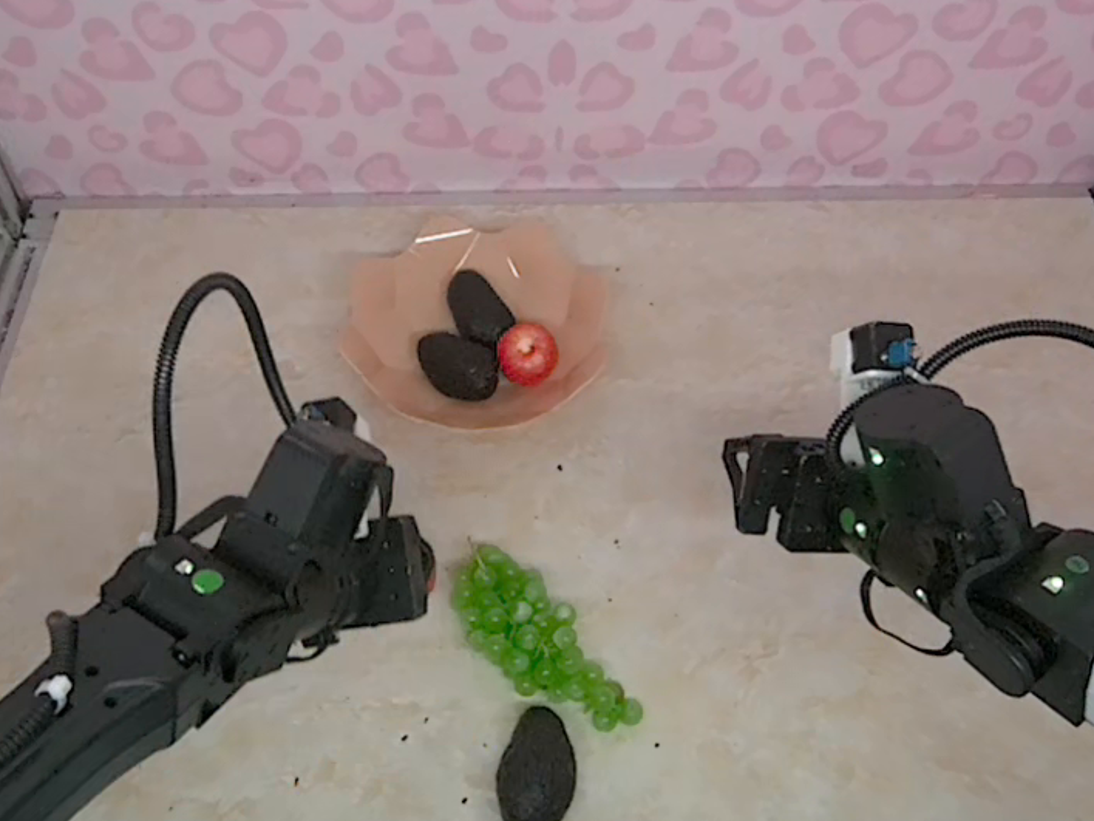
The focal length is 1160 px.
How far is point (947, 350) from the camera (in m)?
0.68
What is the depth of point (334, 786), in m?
0.85
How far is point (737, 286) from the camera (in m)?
1.16
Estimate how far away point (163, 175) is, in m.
1.25
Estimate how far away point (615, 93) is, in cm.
116.9
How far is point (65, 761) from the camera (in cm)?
49.1
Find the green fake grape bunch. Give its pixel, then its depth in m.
(499, 602), 0.907 m
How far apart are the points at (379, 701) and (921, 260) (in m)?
0.70
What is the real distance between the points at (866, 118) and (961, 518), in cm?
69.8
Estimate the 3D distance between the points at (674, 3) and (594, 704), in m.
0.63
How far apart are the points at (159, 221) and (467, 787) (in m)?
0.67
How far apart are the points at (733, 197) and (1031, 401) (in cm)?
36.7
